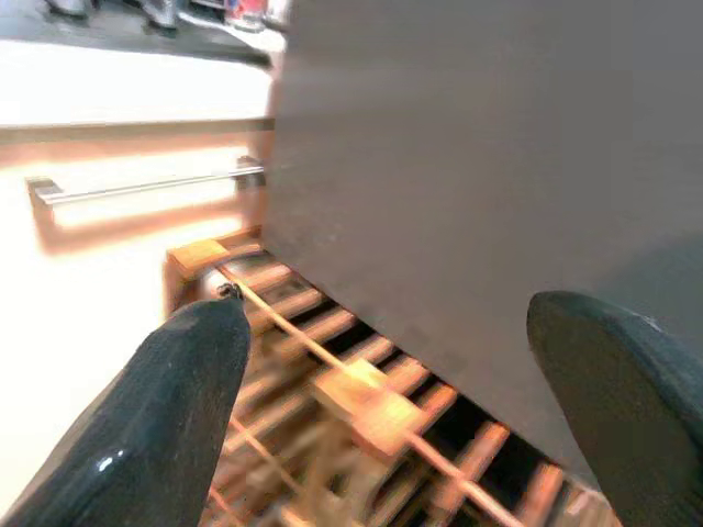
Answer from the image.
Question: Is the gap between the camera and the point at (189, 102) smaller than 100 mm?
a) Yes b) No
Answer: b

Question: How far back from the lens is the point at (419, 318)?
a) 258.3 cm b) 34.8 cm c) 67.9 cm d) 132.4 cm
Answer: b

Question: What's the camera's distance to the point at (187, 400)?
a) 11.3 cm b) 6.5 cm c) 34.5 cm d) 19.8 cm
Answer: b

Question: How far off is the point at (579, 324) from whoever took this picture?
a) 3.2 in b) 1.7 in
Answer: a

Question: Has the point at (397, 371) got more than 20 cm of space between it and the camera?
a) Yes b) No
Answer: a

